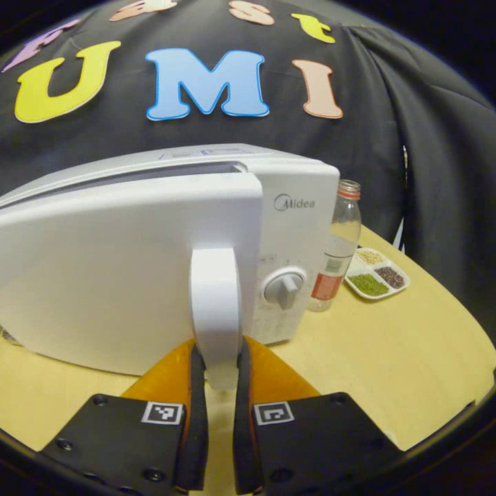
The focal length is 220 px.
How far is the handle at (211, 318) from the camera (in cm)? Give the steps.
True span ≈ 2.1 cm
Endpoints: (191, 319), (239, 317)
Span in the image = √((239 − 191)² + (319 − 317)²) = 48 px
Distance from the camera = focal length × true span ÷ span in the image = 220 × 2.1 ÷ 48 = 9.6 cm
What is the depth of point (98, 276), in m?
0.11
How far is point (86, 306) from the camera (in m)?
0.13
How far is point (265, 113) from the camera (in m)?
0.55
